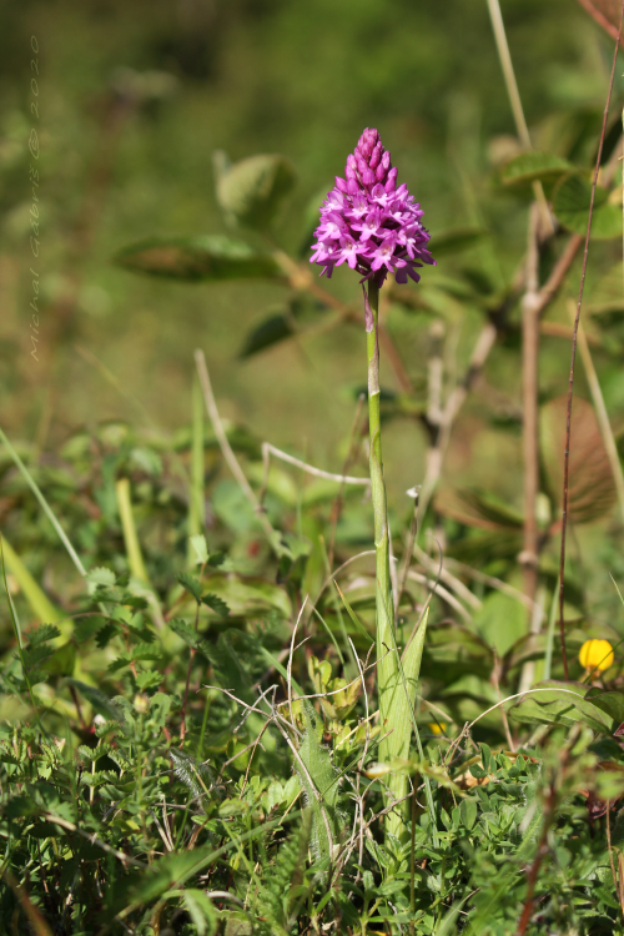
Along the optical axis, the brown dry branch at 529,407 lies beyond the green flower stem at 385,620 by 5.6 inches.
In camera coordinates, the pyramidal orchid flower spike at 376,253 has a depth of 11.1 inches.
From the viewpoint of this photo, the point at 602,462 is 16.0 inches away.
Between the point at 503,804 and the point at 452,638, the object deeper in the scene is the point at 452,638.
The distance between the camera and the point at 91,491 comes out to 17.9 inches.
